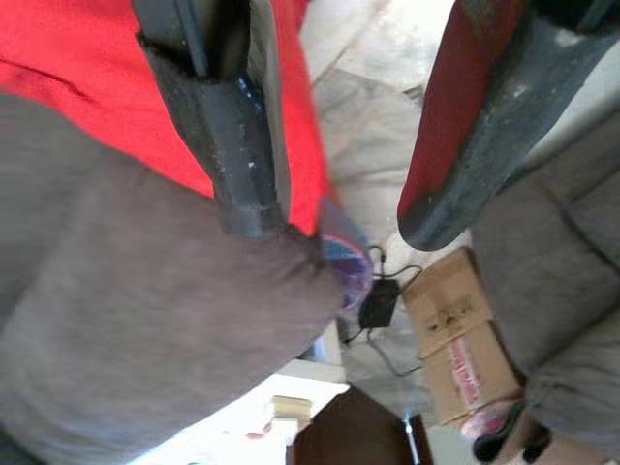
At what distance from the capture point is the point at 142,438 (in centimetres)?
52.2

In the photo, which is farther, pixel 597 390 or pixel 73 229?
pixel 597 390

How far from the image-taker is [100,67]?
0.235 m

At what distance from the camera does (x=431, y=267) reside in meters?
1.150

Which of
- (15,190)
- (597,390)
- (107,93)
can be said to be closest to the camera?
(107,93)

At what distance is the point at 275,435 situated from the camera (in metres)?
0.923

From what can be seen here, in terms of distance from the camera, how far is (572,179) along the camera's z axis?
2.555 ft

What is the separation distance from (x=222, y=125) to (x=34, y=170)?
0.403 metres

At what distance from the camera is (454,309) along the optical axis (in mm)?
1031

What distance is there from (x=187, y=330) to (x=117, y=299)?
0.068 meters

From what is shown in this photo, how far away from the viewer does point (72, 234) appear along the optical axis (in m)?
0.356

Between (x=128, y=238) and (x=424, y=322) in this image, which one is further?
(x=424, y=322)

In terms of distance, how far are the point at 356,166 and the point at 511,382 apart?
60.3 centimetres

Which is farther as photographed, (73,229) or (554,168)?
(554,168)

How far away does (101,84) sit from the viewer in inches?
9.49

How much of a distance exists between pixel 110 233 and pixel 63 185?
0.357 ft

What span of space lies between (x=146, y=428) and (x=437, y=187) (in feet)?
1.758

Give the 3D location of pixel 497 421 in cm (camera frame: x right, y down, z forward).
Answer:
(40.7, 40.5, 83.2)

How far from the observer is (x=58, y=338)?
40.3cm

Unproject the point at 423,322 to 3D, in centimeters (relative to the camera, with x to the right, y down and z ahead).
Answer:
(32.0, 24.2, 109.5)

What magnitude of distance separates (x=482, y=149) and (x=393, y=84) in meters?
0.783

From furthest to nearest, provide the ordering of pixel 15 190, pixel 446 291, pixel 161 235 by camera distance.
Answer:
1. pixel 446 291
2. pixel 15 190
3. pixel 161 235

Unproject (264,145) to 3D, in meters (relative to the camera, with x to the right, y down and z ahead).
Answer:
(-0.008, -0.015, 0.064)
